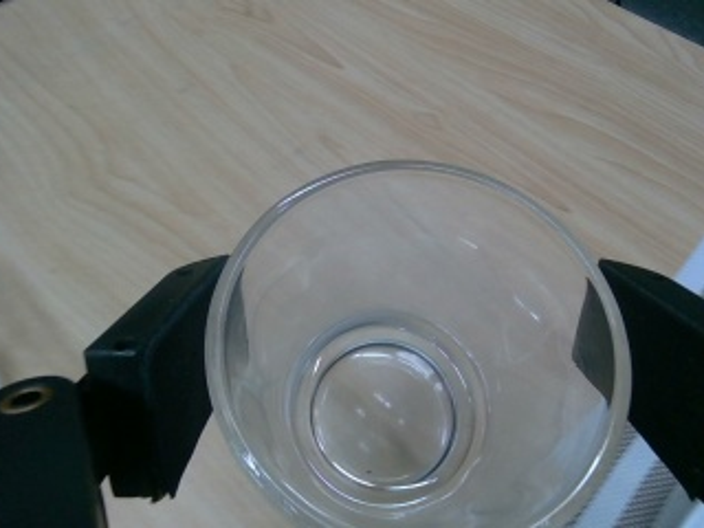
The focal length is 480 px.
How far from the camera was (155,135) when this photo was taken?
30.0cm

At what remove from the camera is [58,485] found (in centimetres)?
5.0

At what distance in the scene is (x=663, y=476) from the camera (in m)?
0.203

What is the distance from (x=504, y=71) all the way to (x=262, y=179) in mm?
182

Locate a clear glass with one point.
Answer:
[414, 355]

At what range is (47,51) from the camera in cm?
33.8

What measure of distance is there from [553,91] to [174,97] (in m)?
0.250

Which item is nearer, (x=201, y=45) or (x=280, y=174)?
(x=280, y=174)

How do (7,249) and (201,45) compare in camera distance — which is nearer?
(7,249)

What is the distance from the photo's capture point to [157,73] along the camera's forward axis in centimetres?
32.7

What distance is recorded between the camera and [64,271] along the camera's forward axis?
0.837 ft

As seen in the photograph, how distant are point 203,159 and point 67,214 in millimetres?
82

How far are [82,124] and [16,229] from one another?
0.080 m

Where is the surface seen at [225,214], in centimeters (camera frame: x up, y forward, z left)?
(2.8, 27.1, 7.1)

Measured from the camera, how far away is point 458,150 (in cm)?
29.1

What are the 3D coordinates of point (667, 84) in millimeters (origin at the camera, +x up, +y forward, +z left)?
(121, 316, -214)

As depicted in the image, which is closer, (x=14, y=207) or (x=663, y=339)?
(x=663, y=339)

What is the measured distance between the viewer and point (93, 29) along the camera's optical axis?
349 mm
